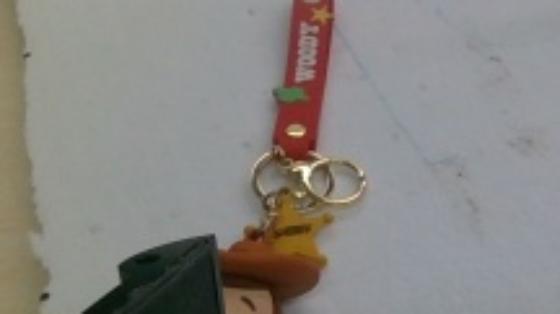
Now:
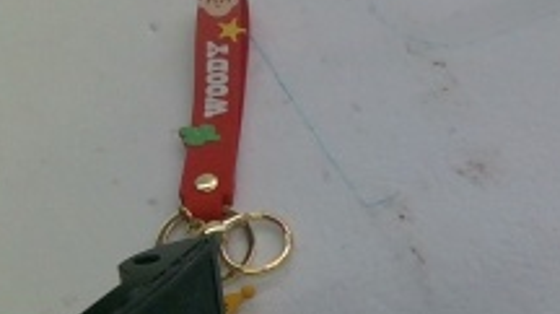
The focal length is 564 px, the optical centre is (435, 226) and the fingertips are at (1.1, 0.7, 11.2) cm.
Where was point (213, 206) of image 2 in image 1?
[302, 149]
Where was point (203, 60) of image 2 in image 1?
[296, 37]
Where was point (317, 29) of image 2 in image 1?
[391, 23]
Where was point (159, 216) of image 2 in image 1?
[252, 156]
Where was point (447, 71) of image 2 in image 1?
[501, 65]
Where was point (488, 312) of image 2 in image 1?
[532, 255]
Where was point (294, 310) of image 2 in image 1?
[365, 238]
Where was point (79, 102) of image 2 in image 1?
[187, 64]
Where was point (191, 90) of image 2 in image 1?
[284, 60]
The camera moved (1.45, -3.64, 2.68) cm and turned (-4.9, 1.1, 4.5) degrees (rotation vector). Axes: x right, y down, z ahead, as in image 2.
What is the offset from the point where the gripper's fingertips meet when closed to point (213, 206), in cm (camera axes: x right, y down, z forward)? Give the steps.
Same point in image 1: (302, 149)
Lens distortion: small
Corrected for the turn = (302, 149) rotated by (4.9, -1.1, -4.5) degrees = (281, 110)
Shift in y = 110 - 206 = -96 px
Pixels from centre = 110 - 226 = -116 px
Depth = (focal length × move down - pixels from centre × move ahead) / shift = (564 × (-3.64) - (-116) × 2.68) / (-96) = (-2052.96 - (-310.88)) / (-96) = -1742.08 / (-96) = 18.1 cm
Right of the camera = (x - centre x) × depth / focal length = (213 - 435) × 18.1 / 564 = -7.1 cm
Down from the camera = (y - centre y) × depth / focal length = (206 - 226) × 18.1 / 564 = -0.6 cm
Offset = (right, down, depth) - fingertips = (-7.1, -0.6, 18.1) - (1.1, 0.7, 11.2) = (-8.2, -1.3, 6.9) cm
Would closing now pinch that exact spot? no
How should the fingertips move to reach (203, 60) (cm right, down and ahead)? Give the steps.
Same point in image 1: (296, 37)
Lens distortion: small
Corrected for the turn = (296, 37) rotated by (4.9, -1.1, -4.5) degrees = (263, -7)
Shift in y = -7 - 60 = -67 px
Pixels from centre = -7 - 226 = -233 px
Depth = (focal length × move down - pixels from centre × move ahead) / shift = (564 × (-3.64) - (-233) × 2.68) / (-67) = (-2052.96 - (-624.44)) / (-67) = -1428.52 / (-67) = 21.3 cm
Right of the camera = (x - centre x) × depth / focal length = (203 - 435) × 21.3 / 564 = -8.8 cm
Down from the camera = (y - centre y) × depth / focal length = (60 - 226) × 21.3 / 564 = -6.3 cm
Offset = (right, down, depth) - fingertips = (-8.8, -6.3, 21.3) - (1.1, 0.7, 11.2) = (-9.9, -7.0, 10.1) cm
Would closing now pinch that exact spot? no
